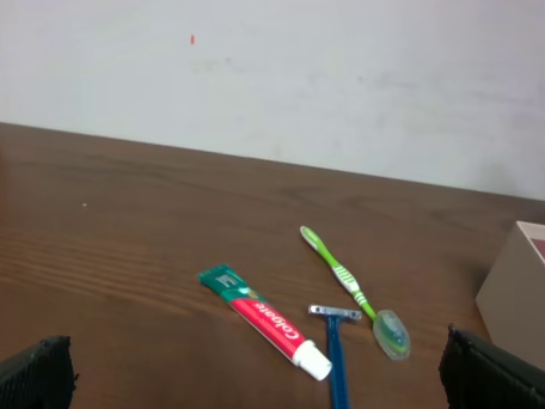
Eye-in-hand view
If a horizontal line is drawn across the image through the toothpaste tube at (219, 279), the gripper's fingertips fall below it.
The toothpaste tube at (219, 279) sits 10.3 inches from the gripper's fingertips.
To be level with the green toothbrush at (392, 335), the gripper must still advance 6.5 inches.
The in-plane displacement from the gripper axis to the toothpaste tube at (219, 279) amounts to 1.1 inches left and 5.3 inches down.
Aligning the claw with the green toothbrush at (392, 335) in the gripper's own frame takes 4.5 inches right and 5.9 inches down.
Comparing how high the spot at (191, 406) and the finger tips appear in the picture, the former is lower.
